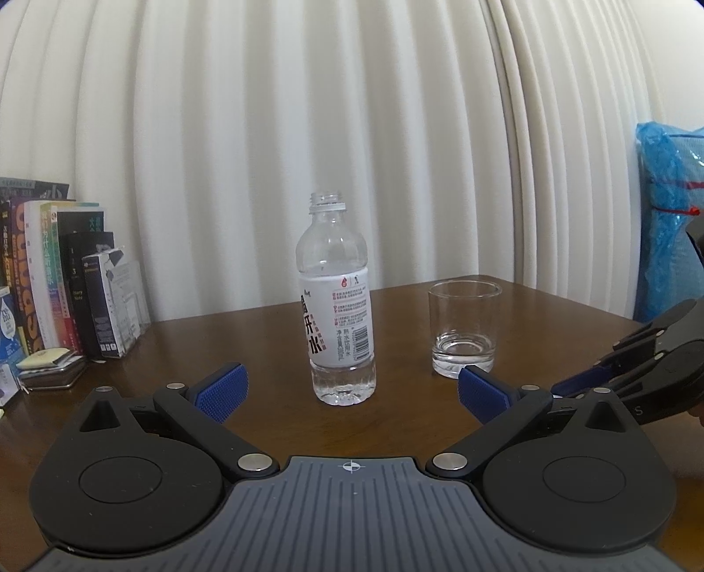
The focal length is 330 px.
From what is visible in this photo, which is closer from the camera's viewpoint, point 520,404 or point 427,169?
point 520,404

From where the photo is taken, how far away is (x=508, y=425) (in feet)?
0.235

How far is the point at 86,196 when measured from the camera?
46.8 centimetres

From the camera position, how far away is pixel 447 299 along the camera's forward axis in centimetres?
29.4

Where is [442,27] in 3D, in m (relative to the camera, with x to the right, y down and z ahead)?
(0.220, -0.658, 0.601)

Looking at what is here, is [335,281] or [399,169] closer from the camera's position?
[335,281]

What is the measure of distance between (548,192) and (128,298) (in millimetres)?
920

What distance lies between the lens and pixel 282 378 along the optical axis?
0.340 m

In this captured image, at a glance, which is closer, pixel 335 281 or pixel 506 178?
pixel 335 281

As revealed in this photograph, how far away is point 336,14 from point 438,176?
0.457m

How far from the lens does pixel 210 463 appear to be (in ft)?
0.191

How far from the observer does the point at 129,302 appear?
438mm

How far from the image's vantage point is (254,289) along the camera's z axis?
65.4 centimetres

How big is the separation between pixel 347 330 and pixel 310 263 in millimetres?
61

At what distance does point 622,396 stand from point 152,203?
69.8cm

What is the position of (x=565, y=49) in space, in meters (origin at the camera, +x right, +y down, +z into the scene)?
(0.674, -0.778, 0.670)

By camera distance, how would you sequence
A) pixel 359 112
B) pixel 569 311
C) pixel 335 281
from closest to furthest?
pixel 335 281
pixel 569 311
pixel 359 112

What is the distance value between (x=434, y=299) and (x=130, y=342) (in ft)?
1.442

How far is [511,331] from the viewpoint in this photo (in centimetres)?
40.5

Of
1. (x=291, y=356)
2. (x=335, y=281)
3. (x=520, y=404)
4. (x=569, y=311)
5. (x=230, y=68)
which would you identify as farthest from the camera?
(x=230, y=68)

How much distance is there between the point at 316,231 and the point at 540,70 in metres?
0.879

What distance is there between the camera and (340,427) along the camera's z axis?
25.4cm

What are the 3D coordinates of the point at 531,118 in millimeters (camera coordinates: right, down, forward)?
(446, -439, 660)
